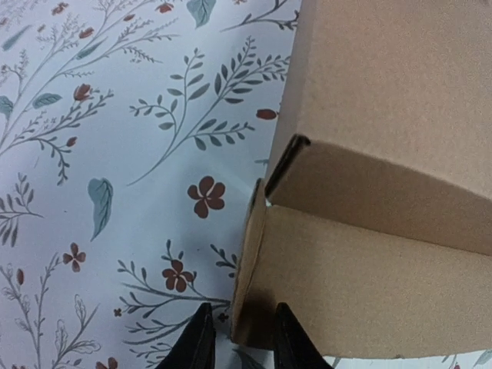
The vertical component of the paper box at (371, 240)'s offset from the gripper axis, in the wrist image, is 2 cm up.
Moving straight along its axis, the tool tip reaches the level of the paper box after 2 cm.
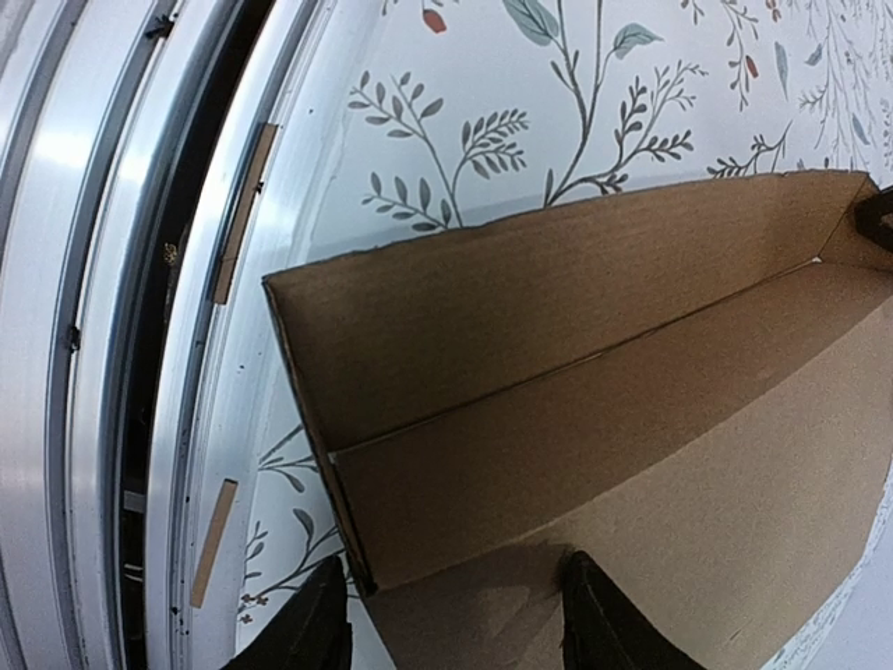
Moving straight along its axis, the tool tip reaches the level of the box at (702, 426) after 2 cm.
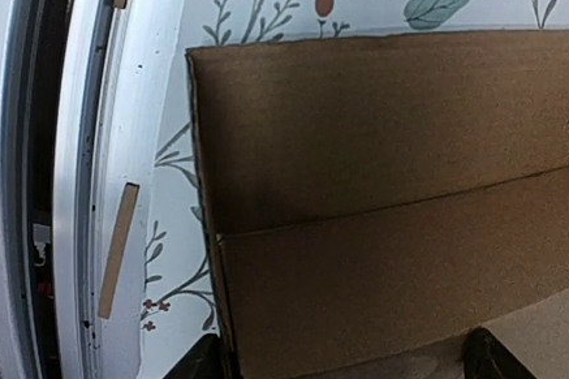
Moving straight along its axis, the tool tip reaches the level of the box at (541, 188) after 6 cm.
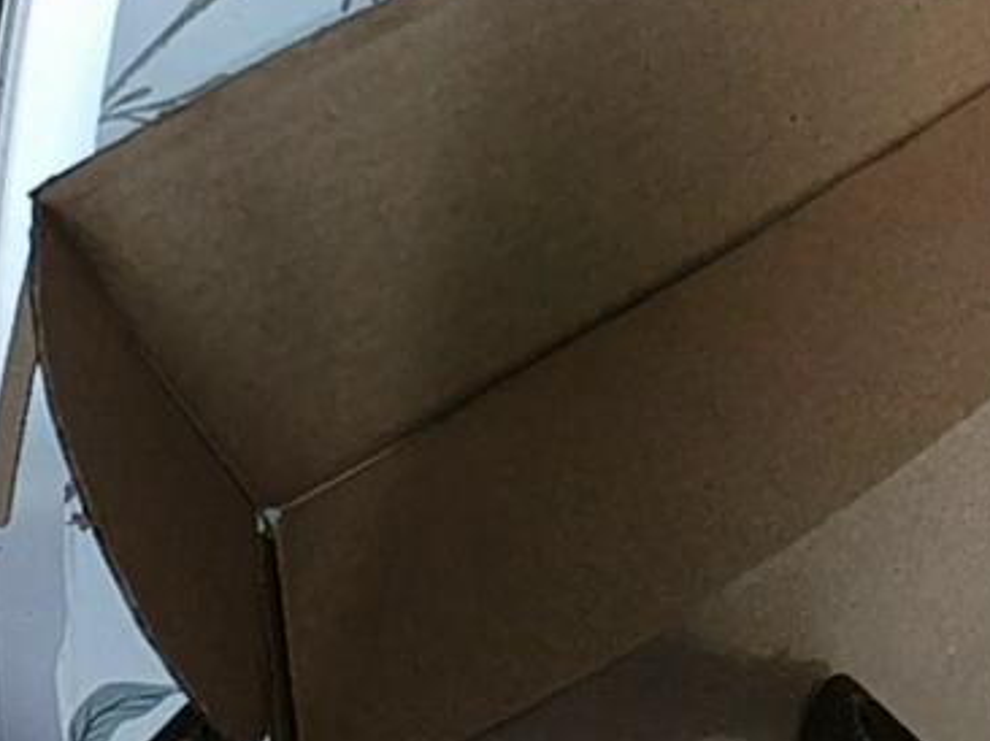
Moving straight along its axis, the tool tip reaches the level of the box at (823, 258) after 5 cm.
